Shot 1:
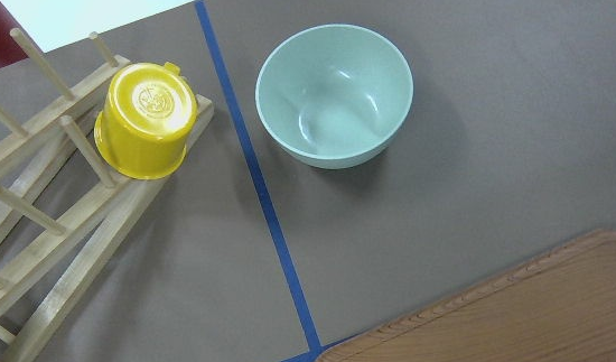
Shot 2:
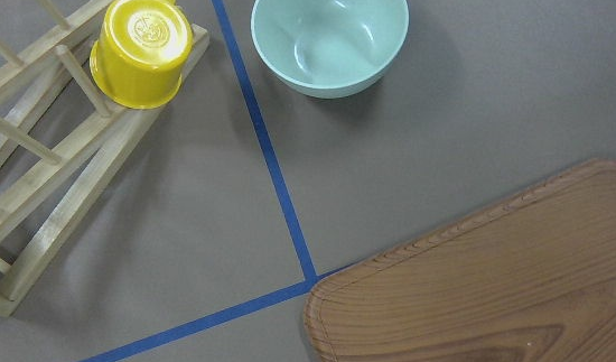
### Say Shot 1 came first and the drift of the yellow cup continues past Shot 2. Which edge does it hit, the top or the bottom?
the top

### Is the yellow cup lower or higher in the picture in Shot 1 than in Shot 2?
lower

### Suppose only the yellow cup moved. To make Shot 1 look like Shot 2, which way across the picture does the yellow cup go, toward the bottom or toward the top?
toward the top

